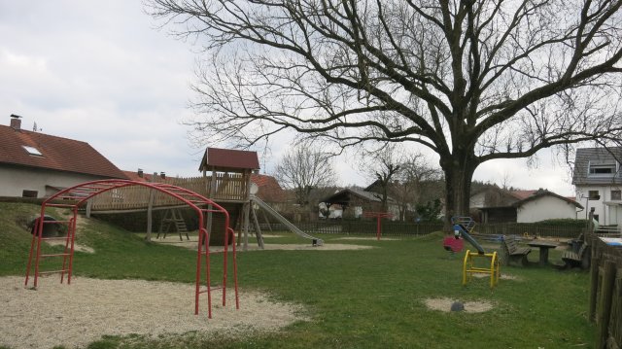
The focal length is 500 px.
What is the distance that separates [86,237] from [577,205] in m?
49.1

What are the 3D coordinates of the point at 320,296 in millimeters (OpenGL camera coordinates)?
(172, -2283, -9234)

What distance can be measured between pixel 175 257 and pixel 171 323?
32.6 feet

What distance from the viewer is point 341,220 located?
44406mm

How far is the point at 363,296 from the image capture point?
30.6 feet

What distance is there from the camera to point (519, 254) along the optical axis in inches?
581

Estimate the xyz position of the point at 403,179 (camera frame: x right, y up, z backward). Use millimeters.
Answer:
(10166, -532, -54250)

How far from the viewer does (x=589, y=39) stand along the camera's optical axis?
19625 mm

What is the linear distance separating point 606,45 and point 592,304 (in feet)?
54.8

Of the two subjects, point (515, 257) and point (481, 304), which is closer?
point (481, 304)

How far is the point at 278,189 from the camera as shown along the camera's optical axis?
219 feet

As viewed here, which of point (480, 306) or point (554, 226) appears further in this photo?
point (554, 226)

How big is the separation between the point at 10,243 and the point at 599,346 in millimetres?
14501

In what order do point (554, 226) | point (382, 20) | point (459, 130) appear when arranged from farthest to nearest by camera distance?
point (554, 226) > point (459, 130) > point (382, 20)

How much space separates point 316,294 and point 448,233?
17752 mm

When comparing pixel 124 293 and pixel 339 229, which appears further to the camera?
pixel 339 229

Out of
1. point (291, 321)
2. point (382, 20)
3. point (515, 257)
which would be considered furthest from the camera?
point (382, 20)

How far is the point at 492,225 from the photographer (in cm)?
3566

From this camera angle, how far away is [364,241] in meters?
28.6

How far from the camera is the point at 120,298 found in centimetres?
864

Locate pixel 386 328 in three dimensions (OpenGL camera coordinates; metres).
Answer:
(1.03, -2.11, -6.80)

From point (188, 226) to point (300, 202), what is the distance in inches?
1102

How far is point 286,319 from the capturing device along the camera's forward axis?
7.37 meters
